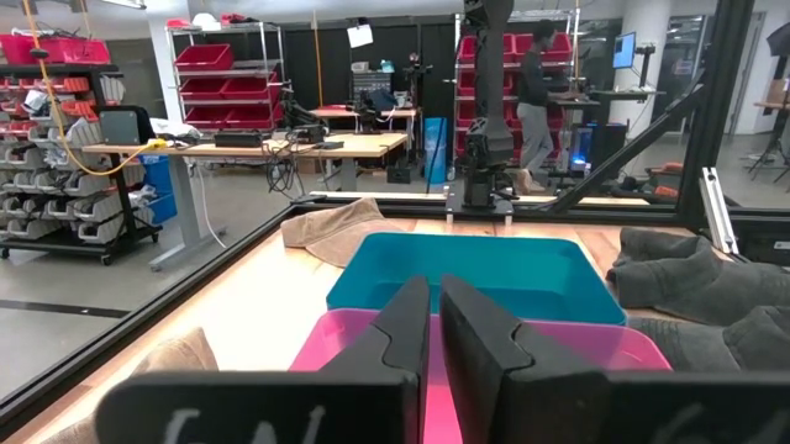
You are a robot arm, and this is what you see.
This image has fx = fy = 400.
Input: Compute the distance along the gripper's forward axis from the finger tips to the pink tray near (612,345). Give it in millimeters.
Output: 154
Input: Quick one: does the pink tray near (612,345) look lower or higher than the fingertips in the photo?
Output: lower
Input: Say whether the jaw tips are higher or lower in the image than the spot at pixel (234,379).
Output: higher
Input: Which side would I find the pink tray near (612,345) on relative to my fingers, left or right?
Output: right
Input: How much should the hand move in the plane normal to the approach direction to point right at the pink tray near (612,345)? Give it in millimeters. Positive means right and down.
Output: 151, 132
